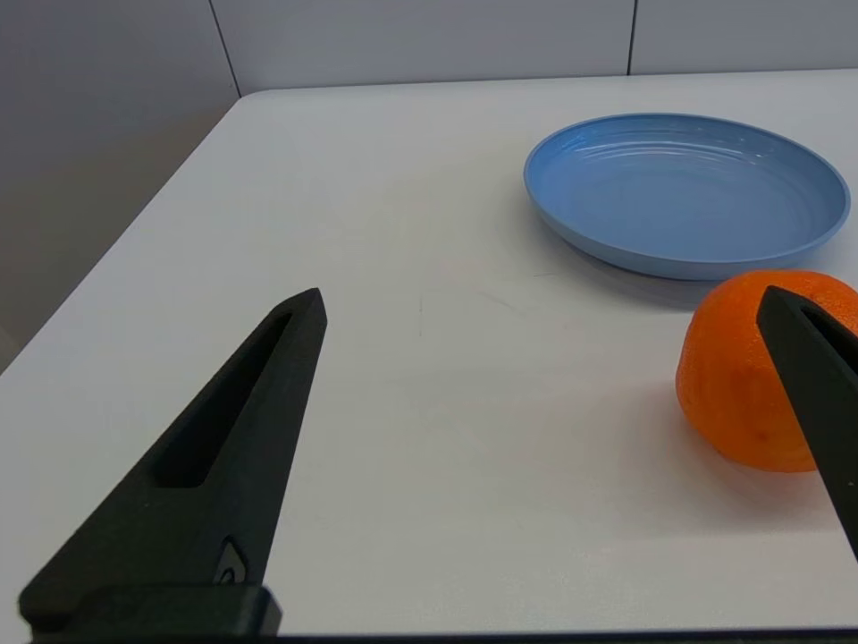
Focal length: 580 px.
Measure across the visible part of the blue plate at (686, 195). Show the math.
Physical size: about 19.3 cm
Edges: (523, 174), (845, 220)
Apparent size = sqrt((845 - 523)^2 + (220 - 174)^2) = 325 px
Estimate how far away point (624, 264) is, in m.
0.32
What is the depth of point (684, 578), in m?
0.20
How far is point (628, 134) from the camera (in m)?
0.43
